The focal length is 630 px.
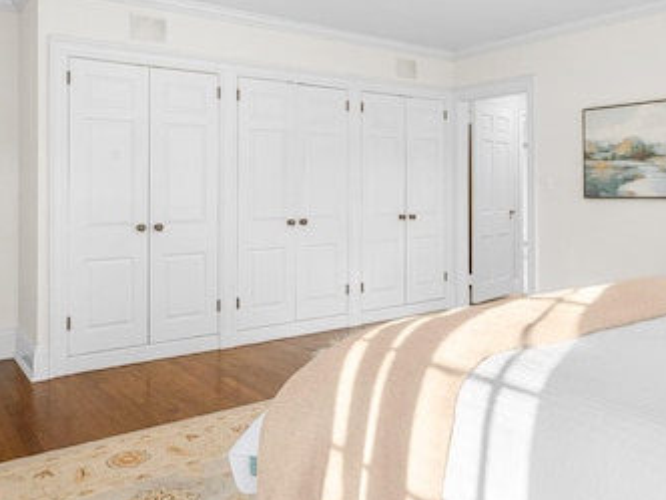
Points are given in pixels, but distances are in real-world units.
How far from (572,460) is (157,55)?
12.8ft

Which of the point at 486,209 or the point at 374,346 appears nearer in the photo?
the point at 374,346

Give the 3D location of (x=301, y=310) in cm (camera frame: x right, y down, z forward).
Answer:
(-24, 47, 522)

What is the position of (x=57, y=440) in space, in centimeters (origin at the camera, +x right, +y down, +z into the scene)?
(-130, 89, 317)

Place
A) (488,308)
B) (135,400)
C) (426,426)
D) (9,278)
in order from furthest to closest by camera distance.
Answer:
(9,278), (135,400), (488,308), (426,426)

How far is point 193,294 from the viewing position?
4.65 metres

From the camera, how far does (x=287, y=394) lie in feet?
6.33

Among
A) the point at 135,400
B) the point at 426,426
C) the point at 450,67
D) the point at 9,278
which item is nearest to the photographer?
the point at 426,426

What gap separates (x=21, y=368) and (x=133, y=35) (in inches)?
92.5

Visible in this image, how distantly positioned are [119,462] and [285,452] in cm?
131

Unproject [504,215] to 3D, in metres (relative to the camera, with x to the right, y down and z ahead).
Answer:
(1.86, -0.38, 6.68)

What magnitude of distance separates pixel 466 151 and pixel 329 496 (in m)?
4.81

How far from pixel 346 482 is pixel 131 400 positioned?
7.55 ft

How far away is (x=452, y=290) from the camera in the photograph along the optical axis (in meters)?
6.19

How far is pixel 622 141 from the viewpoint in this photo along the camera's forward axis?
450cm

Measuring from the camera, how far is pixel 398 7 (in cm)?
441

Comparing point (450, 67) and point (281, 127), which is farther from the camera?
point (450, 67)

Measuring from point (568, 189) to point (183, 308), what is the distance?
310 cm

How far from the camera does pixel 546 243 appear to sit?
200 inches

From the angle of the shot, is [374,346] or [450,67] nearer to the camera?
[374,346]

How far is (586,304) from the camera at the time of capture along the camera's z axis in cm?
218

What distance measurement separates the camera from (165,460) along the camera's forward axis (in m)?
2.89

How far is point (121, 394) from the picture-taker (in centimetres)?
381
